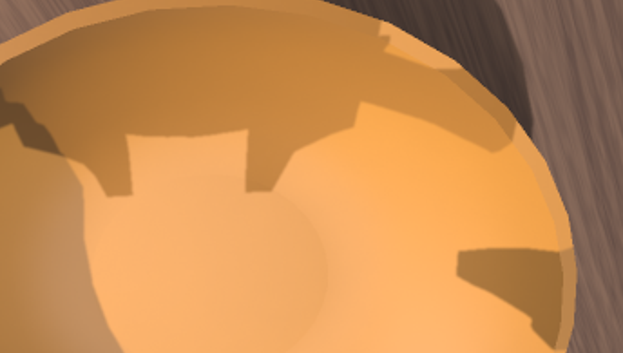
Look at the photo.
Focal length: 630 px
Operator: Find the depth of the bowl at pixel (212, 281).
Robot: The distance from the camera to the bowl at pixel (212, 281) comes out to 0.182 meters.
Operator: Guess how far the surface at (352, 111) is from the lens.
Robot: The distance from the camera to the surface at (352, 111) comes out to 0.156 meters.
Operator: Is the surface at (265, 270) less than 0.08 meters out from the lens?
Robot: no
